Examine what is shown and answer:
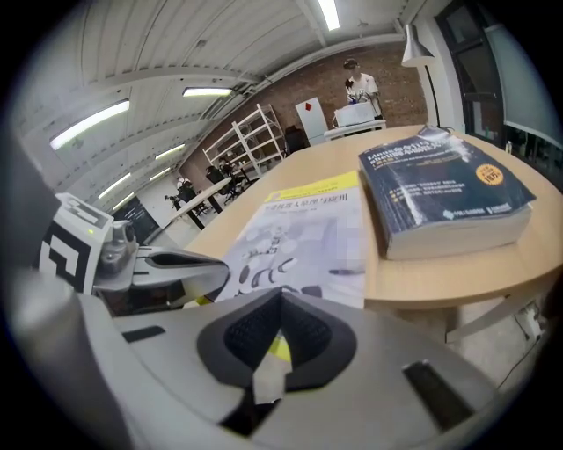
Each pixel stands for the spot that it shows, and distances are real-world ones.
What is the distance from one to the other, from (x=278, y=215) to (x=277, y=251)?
85mm

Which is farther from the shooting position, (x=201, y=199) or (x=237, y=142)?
(x=237, y=142)

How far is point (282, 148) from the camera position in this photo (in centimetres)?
374.7

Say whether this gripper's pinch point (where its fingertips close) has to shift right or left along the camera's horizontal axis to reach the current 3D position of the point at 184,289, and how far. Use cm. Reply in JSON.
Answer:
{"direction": "left", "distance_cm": 8.8}

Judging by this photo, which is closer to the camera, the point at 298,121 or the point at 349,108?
the point at 349,108

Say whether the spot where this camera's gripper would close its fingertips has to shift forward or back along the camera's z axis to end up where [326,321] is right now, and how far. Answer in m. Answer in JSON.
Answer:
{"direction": "back", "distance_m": 0.042}

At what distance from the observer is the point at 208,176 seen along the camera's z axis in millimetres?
3072

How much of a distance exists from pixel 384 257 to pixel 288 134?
12.385 ft

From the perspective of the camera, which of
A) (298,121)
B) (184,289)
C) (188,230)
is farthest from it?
(188,230)

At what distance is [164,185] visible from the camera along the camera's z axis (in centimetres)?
557.9

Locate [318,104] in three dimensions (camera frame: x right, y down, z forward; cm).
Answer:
(81.7, -255.0, 219.8)

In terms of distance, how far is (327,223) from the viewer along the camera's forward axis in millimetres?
167

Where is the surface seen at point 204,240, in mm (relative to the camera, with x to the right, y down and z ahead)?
(-201, 45, 320)

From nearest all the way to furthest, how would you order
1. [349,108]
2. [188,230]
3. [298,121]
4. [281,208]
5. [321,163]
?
[281,208] → [321,163] → [349,108] → [298,121] → [188,230]

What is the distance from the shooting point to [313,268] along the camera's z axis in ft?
0.417

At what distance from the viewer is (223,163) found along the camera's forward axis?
131.10 inches

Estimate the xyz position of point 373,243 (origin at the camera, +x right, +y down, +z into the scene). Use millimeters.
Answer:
(99, 21, 123)

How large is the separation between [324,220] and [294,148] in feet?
12.090

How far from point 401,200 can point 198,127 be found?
6096 mm

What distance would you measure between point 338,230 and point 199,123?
226.17 inches

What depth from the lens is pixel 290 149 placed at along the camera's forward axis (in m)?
3.322

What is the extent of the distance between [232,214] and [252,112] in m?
4.574

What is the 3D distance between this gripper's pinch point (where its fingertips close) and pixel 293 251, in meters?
0.057

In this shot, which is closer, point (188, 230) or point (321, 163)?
point (321, 163)

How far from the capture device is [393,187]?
0.381 ft

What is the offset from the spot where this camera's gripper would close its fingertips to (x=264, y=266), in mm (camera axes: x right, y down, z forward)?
(-13, 0, 49)

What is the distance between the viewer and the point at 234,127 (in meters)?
3.158
